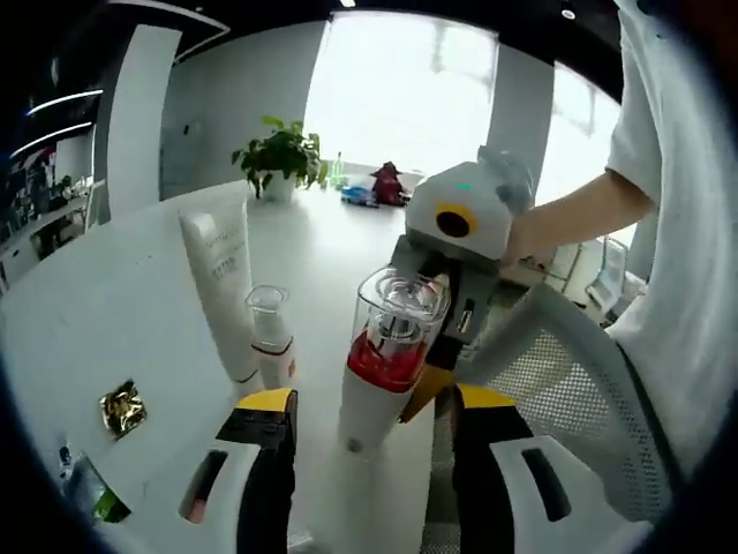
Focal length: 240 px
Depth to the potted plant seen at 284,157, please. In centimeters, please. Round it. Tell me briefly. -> The potted plant seen at 284,157 appears at a camera distance of 79 cm.
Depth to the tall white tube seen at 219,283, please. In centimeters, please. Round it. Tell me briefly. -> The tall white tube seen at 219,283 appears at a camera distance of 14 cm.
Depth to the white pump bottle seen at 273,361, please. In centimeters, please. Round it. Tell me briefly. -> The white pump bottle seen at 273,361 appears at a camera distance of 17 cm.
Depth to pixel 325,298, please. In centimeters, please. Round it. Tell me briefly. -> Pixel 325,298 appears at a camera distance of 38 cm.
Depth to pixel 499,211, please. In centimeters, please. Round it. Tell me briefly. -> Pixel 499,211 appears at a camera distance of 14 cm.
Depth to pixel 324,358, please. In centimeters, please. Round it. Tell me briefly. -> Pixel 324,358 appears at a camera distance of 27 cm.
